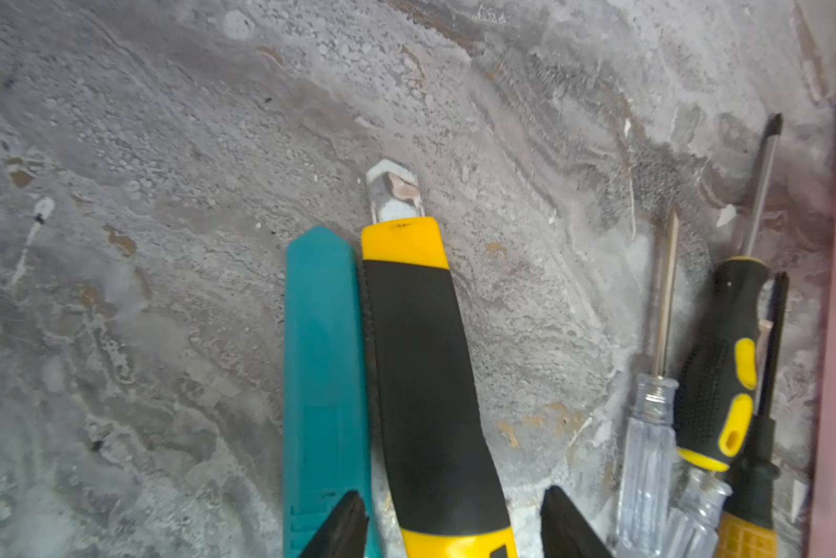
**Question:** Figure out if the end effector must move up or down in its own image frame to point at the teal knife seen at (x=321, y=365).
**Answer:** up

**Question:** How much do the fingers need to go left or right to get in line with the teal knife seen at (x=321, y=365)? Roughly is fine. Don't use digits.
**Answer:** left: four centimetres

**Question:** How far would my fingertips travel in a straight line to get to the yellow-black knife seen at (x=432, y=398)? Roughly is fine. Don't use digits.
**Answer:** four centimetres

